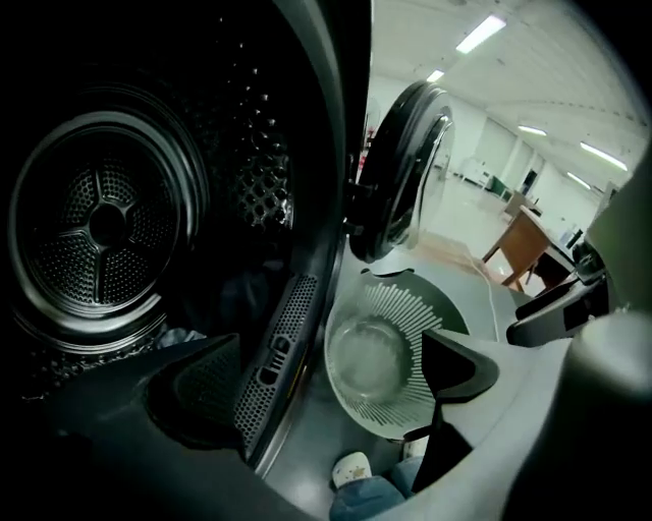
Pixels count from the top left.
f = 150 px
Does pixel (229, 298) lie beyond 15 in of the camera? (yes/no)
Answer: No
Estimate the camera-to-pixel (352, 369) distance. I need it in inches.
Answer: 17.1
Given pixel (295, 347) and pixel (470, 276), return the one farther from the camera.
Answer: pixel (470, 276)
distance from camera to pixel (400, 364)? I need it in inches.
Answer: 17.3
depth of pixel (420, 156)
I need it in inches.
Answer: 7.2
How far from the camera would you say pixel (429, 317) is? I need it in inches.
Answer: 14.5
